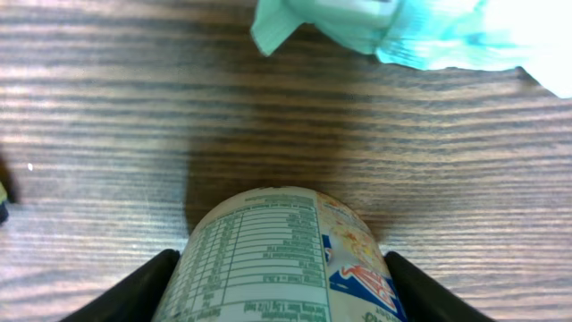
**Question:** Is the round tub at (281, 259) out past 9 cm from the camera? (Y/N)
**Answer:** N

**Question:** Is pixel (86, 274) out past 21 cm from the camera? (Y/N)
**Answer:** N

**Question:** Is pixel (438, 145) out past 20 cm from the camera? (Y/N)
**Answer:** N

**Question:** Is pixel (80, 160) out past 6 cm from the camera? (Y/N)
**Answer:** Y

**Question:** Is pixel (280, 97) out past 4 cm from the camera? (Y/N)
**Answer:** Y

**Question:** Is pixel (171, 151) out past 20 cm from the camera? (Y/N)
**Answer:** N

